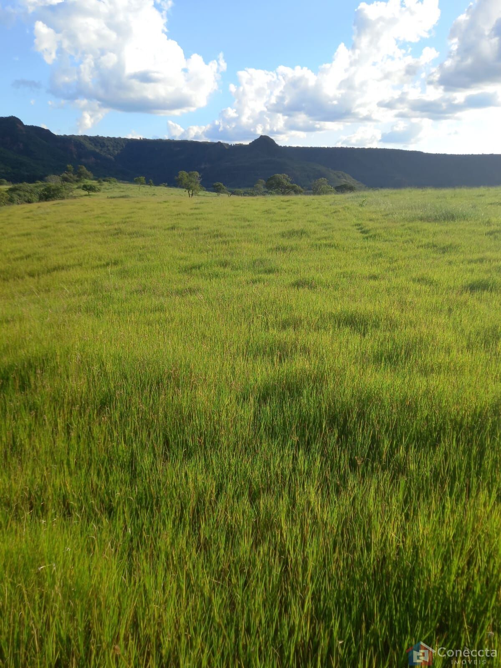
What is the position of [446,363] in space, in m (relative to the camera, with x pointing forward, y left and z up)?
(4.01, -1.95, -0.29)

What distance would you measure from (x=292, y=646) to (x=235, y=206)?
28.0 m

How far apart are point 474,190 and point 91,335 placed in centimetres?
3039

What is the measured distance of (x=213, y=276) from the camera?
9148mm

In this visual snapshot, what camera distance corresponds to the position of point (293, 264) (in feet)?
32.3

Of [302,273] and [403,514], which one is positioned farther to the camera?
[302,273]

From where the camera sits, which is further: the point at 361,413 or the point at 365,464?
the point at 361,413

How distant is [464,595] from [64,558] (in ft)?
5.22

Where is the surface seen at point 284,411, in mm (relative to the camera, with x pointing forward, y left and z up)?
(3074, -262, -589)

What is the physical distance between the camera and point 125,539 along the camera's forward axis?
1.88m

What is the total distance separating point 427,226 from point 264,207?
13308 mm

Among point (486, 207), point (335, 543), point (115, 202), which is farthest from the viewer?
point (115, 202)

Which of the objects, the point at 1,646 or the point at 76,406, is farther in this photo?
the point at 76,406

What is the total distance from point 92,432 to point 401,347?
3.32 meters

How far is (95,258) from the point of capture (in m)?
12.3

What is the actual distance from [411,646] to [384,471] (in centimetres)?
119

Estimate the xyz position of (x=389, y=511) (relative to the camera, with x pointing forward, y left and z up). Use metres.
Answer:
(2.01, -0.69, -0.88)

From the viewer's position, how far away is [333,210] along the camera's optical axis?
22.2 meters

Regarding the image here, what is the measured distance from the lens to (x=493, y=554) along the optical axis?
1.67 m

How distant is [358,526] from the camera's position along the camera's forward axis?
1928mm

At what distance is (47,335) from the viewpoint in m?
4.90

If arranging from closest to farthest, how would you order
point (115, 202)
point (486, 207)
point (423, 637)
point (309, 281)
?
1. point (423, 637)
2. point (309, 281)
3. point (486, 207)
4. point (115, 202)

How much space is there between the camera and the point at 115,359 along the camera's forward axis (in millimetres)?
4051
